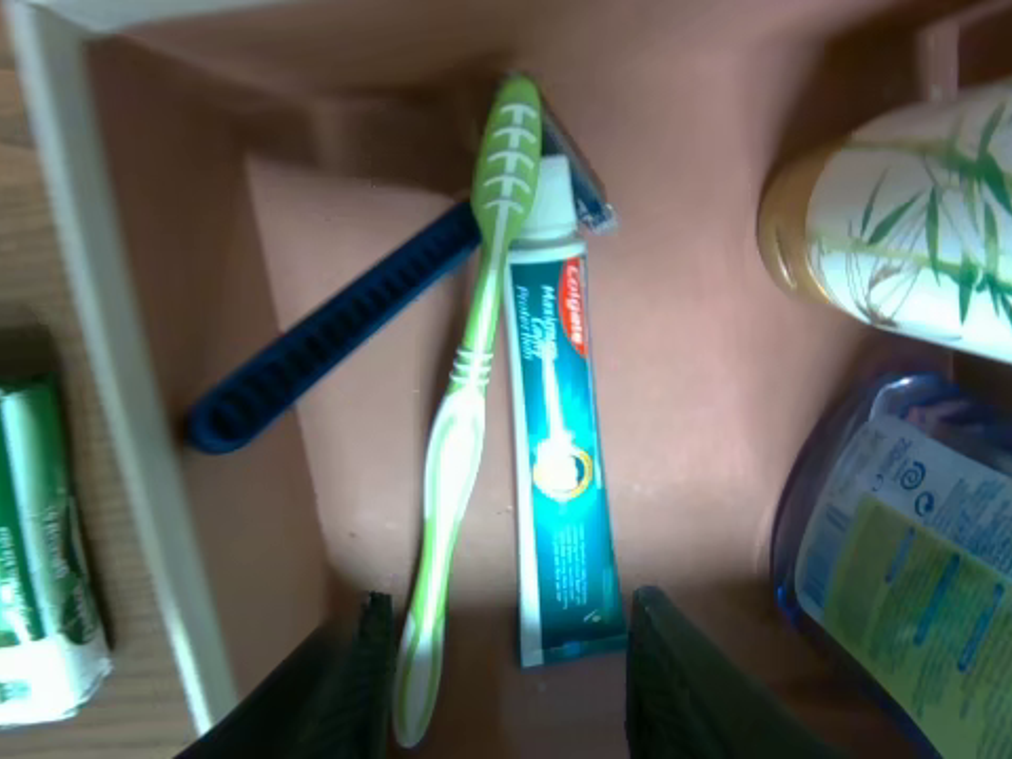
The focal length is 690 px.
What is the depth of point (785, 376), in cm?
19.5
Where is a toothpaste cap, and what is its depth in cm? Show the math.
Position in the image: (551, 224)
Edge pixels: (548, 157), (548, 239)
Span in the image = 239 - 157 = 82 px
Actual span ~ 1.9 cm
Distance from the camera = focal length * actual span / span in the image = 690 * 1.9 / 82 = 16.0 cm
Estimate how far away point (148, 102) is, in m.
0.115
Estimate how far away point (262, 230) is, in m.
0.175
